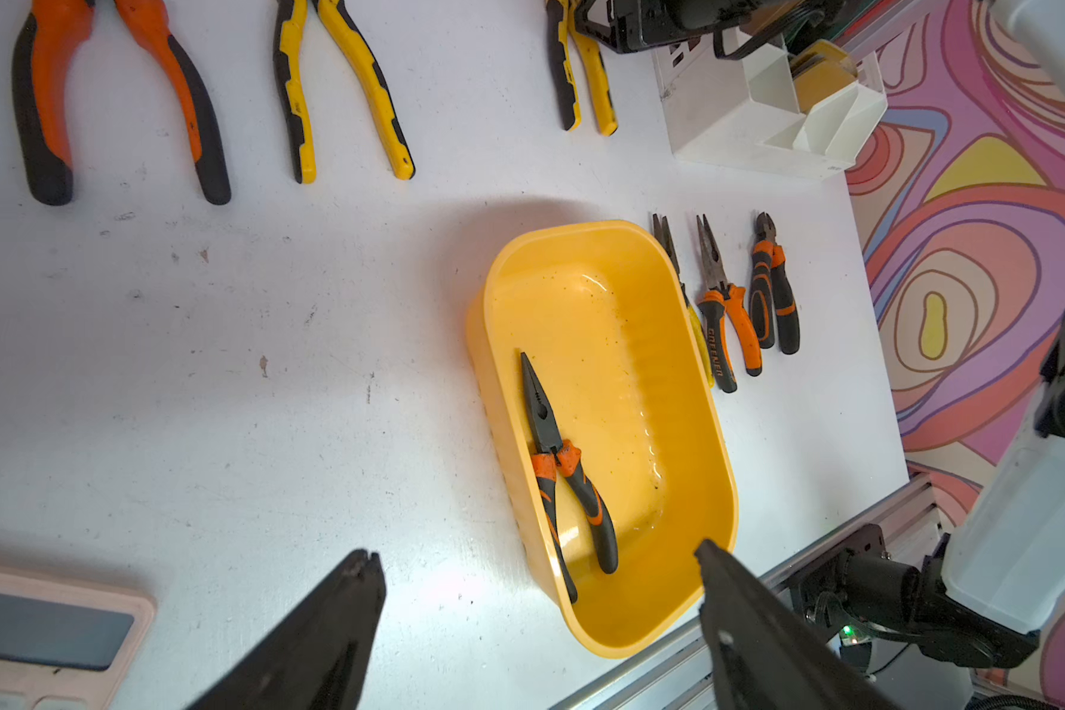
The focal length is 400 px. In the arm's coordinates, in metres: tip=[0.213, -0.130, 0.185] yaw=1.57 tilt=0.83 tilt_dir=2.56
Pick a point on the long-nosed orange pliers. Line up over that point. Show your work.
Long-nosed orange pliers: at (572, 458)
Where the gripper would land: (385, 487)
Error right in the image ≈ 0.120 m
Error up in the image ≈ 0.012 m
Image right, in the arm's axes = (cos(yaw), sin(yaw)) = (cos(1.57), sin(1.57)) = (0.001, 1.000)
Image up, in the arm's axes = (-sin(yaw), cos(yaw)) = (-1.000, 0.001)
Move = error right × image right + error up × image up = 0.120 × (0.001, 1.000) + 0.012 × (-1.000, 0.001) = (-0.012, 0.120) m
Target = tip + move = (0.213, -0.130) + (-0.012, 0.120) = (0.201, -0.010) m
Length of the move = √((-0.012)² + 0.120²) = 0.121 m
Already lined up (within 0.02 m)? 0.121 ≥ 0.02, so no
